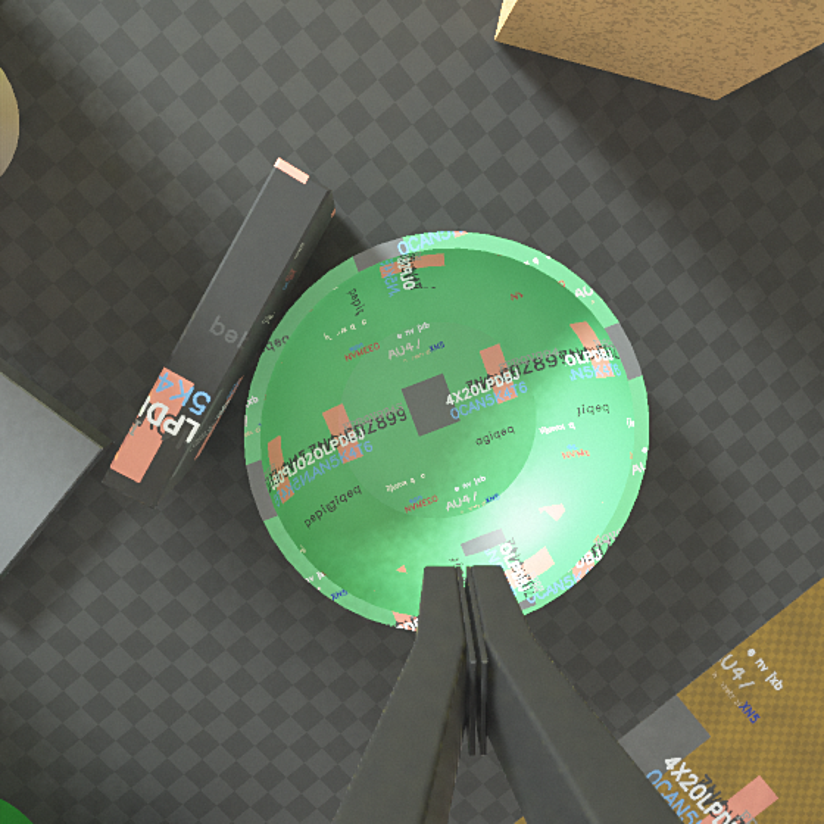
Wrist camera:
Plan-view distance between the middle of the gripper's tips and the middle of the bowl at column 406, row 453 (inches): 0.7
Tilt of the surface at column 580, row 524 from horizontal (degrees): 67
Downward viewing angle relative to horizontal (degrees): 80
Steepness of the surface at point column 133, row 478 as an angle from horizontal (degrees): 0
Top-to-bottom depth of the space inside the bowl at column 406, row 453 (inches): 1.2
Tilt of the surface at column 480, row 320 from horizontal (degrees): 36
